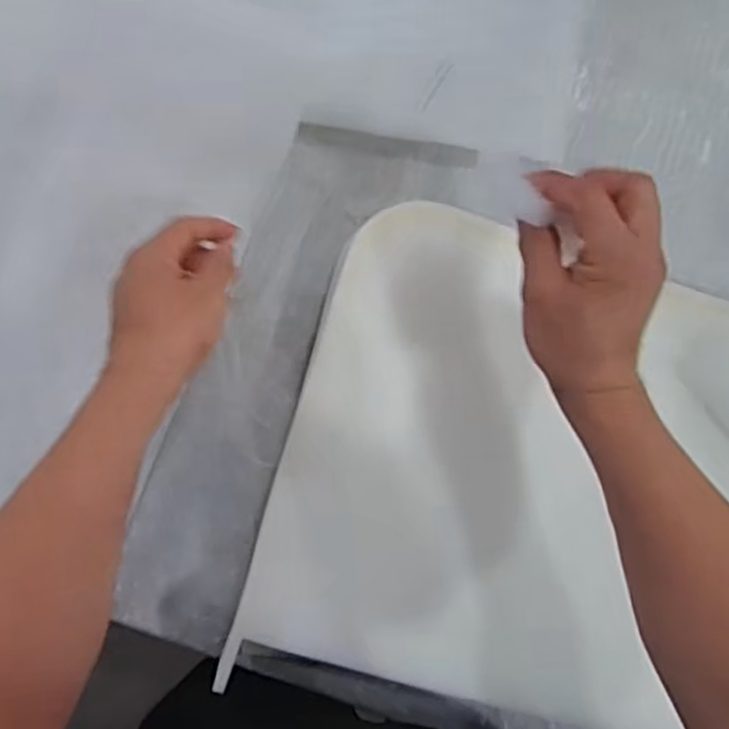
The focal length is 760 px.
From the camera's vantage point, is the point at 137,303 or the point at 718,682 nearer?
the point at 718,682

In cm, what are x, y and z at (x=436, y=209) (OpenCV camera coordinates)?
(5.9, -12.4, 62.0)

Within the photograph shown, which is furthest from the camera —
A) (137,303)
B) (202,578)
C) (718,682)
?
(202,578)

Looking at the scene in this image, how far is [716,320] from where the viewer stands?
0.641 metres

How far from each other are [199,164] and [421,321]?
228mm

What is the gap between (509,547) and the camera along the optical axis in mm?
682

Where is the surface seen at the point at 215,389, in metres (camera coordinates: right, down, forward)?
(-0.133, 0.023, 0.692)

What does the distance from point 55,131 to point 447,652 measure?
0.547 metres

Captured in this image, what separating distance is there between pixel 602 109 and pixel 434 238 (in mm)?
213

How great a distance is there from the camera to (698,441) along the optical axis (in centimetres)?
65.8

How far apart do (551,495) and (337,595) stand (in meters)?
0.210

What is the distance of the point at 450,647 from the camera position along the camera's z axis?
0.666 metres

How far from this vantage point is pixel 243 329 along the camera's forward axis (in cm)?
68.8

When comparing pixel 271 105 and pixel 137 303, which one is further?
pixel 271 105

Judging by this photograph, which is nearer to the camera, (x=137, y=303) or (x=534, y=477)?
(x=137, y=303)

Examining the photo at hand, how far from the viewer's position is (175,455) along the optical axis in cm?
69.5

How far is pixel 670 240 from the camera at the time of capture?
2.304 feet

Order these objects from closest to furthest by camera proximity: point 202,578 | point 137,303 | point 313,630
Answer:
1. point 137,303
2. point 313,630
3. point 202,578

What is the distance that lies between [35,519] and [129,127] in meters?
0.358

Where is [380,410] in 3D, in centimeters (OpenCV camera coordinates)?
(1.4, 3.9, 63.7)

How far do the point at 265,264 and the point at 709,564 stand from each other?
0.434 m

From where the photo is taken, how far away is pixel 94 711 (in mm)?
1255

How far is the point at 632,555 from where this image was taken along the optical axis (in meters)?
0.456
